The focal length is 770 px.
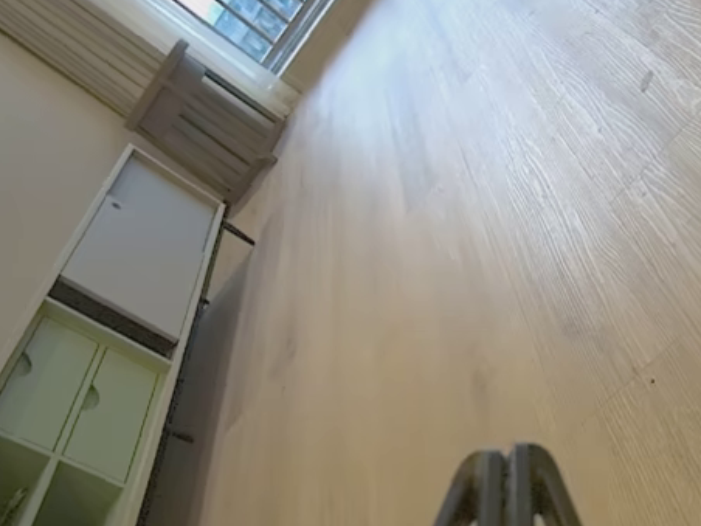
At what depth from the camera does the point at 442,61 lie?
2.15 meters

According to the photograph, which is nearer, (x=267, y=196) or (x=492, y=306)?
(x=492, y=306)

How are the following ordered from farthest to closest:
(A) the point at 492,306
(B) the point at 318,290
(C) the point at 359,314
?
(B) the point at 318,290 → (C) the point at 359,314 → (A) the point at 492,306

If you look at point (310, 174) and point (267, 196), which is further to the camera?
point (267, 196)

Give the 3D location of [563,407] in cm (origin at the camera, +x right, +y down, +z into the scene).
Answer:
(24.5, 16.7, 85.3)

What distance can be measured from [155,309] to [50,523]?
63.9 centimetres

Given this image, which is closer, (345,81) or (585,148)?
(585,148)

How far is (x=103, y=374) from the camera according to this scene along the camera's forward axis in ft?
6.16

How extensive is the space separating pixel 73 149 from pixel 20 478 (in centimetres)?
203.4

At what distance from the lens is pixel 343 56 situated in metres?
3.49

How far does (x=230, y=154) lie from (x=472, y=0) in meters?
1.83

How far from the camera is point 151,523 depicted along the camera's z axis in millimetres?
2098

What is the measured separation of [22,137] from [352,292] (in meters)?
2.04

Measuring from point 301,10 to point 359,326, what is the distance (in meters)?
2.89

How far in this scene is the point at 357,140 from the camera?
97.16 inches

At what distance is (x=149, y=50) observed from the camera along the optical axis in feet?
12.32

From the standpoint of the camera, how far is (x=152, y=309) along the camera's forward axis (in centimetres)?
215.7

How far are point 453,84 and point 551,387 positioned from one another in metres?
1.20

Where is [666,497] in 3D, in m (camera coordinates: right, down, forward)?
(0.286, 0.214, 0.648)

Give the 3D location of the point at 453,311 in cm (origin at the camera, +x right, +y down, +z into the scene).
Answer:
(16.8, 7.9, 124.3)

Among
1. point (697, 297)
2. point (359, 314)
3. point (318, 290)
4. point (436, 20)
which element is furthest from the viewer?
point (436, 20)

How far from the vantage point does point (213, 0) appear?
13.512ft

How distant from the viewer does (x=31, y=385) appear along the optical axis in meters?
1.72
